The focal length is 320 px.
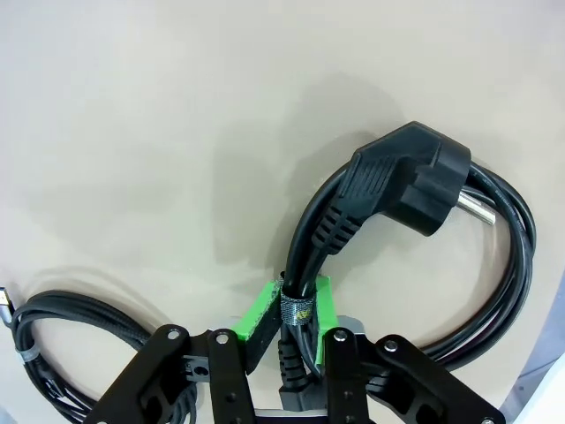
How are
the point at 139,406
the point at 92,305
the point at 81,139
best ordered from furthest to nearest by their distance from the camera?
the point at 92,305
the point at 81,139
the point at 139,406

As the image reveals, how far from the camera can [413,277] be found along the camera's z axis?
153mm

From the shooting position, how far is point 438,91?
0.377 feet

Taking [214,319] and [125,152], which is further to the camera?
[214,319]

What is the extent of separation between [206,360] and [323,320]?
46 millimetres

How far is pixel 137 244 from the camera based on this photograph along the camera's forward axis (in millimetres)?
145

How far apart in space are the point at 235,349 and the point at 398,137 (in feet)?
0.307

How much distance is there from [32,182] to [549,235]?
0.960 ft

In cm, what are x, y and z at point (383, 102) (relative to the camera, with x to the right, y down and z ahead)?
(4.0, -4.7, 11.8)

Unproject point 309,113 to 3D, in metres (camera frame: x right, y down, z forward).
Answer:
(0.010, -0.042, 0.120)

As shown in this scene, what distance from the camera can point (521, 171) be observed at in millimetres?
128

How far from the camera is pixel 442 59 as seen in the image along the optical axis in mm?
109

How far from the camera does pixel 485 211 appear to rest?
135mm

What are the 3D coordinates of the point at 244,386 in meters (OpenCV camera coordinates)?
(-0.011, 0.046, 0.081)

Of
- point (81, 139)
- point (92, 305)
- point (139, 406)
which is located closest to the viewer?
point (139, 406)

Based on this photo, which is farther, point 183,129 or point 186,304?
point 186,304

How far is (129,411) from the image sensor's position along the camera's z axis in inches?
2.68

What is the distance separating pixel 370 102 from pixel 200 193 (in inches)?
3.16

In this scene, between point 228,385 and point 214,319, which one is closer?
point 228,385

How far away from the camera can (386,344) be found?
0.330ft

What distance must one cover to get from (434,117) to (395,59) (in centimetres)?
3.0

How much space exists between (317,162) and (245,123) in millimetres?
33

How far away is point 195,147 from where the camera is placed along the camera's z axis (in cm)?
12.6
